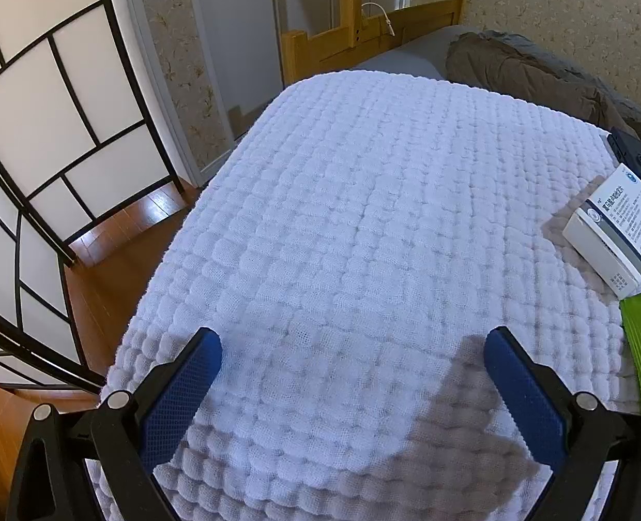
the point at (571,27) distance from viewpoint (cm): 113
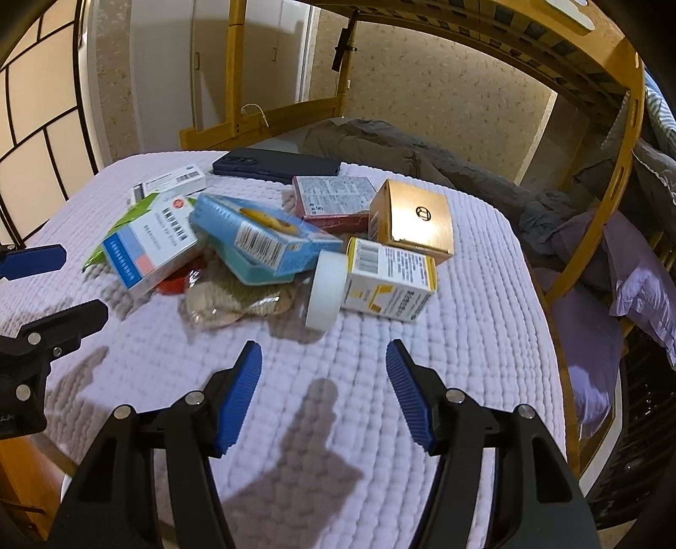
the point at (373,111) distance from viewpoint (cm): 196
